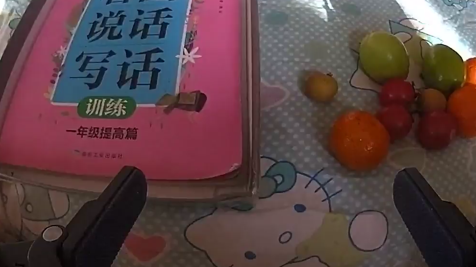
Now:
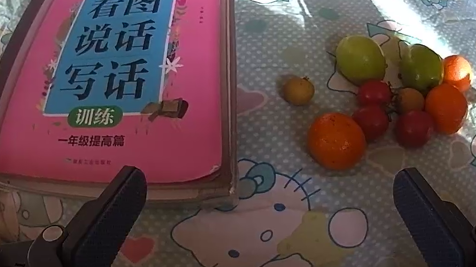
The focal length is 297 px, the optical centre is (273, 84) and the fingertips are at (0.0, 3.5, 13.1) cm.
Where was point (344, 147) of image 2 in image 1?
[370, 147]
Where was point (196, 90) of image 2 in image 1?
[215, 83]
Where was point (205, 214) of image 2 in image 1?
[221, 214]
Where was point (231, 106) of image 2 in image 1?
[252, 100]
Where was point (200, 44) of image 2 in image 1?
[219, 35]
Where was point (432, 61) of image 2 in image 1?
[454, 62]
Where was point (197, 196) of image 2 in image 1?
[213, 195]
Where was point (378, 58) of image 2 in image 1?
[402, 56]
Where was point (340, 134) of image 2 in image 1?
[365, 133]
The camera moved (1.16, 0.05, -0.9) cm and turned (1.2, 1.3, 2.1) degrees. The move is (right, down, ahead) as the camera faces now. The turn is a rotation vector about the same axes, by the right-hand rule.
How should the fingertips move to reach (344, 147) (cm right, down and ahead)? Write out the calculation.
Same point in image 1: (370, 147)
Lens distortion: too large to triangulate
Depth by eye: about 19.1 cm
Right of the camera: about 4.8 cm
Down from the camera: about 4.2 cm
From the fingertips = (right, down, depth) - fingertips = (4.8, 4.2, 19.1) - (0.0, 3.5, 13.1) = (4.8, 0.7, 6.0) cm
If I closed now, would that point be between the fingertips? no
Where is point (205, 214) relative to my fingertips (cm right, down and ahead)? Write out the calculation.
Same point in image 1: (221, 214)
Lens distortion: too large to triangulate
Depth by eye: about 18.1 cm
Right of the camera: about -4.5 cm
Down from the camera: about 8.7 cm
From the fingertips = (right, down, depth) - fingertips = (-4.5, 8.7, 18.1) - (0.0, 3.5, 13.1) = (-4.5, 5.2, 5.0) cm
If I closed now, would that point be between the fingertips? no
